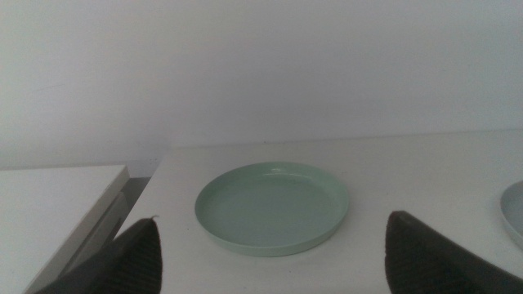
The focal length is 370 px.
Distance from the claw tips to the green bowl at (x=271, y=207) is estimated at 34 centimeters.
